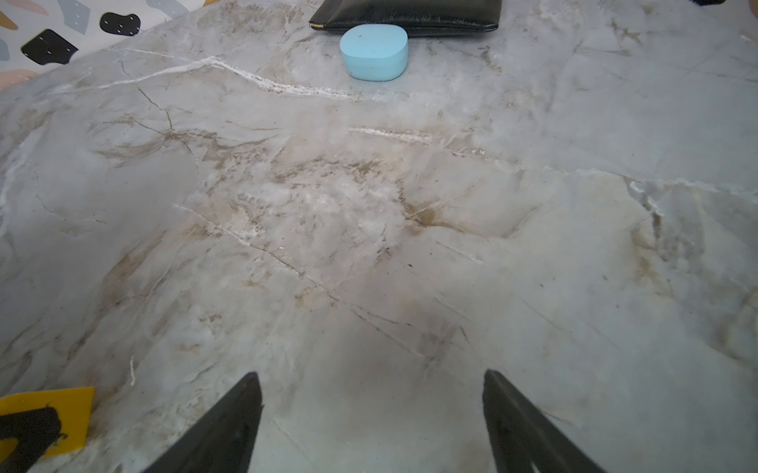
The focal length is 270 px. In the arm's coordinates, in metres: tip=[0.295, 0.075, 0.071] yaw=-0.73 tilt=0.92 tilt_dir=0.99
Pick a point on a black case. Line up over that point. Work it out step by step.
Black case: at (424, 17)
Going straight down, the gripper lands at: (393, 380)
Gap right in the picture ≈ 0.036 m
Gap up in the picture ≈ 0.260 m
Picture right, in the arm's axes = (cos(yaw), sin(yaw)) = (cos(-0.73), sin(-0.73)) = (0.745, -0.667)
Picture up, in the arm's axes = (-sin(yaw), cos(yaw)) = (0.667, 0.745)
Move = gap right × picture right + gap up × picture up = 0.036 × (0.745, -0.667) + 0.260 × (0.667, 0.745) = (0.200, 0.170) m
Target = tip + move = (0.295, 0.075) + (0.200, 0.170) = (0.495, 0.245) m
Length of the move = √(0.200² + 0.170²) = 0.262 m
Lined up before the move (within 0.02 m)? 0.262 ≥ 0.02, so no
